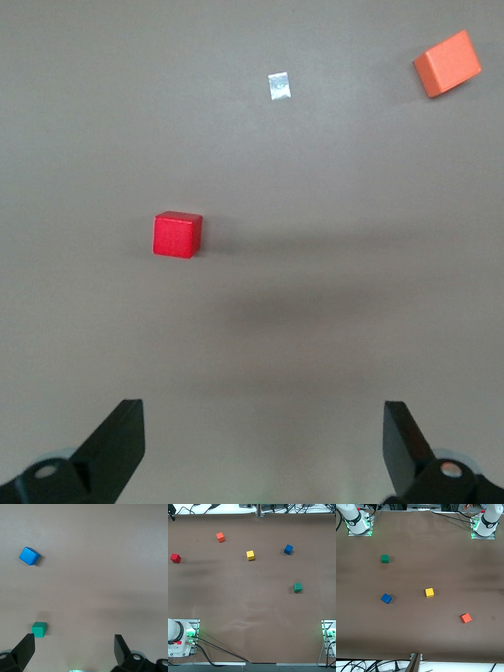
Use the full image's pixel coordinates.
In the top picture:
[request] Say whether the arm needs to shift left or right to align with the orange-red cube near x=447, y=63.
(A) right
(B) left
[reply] A
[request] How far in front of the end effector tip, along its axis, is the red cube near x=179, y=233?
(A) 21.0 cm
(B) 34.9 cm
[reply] B
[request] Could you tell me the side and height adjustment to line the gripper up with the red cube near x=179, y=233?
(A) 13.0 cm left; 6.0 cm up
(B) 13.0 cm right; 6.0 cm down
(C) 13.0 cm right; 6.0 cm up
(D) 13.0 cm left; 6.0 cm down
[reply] A
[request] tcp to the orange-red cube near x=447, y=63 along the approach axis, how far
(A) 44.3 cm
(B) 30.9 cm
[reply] B
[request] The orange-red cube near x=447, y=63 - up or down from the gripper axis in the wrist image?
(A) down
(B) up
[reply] B
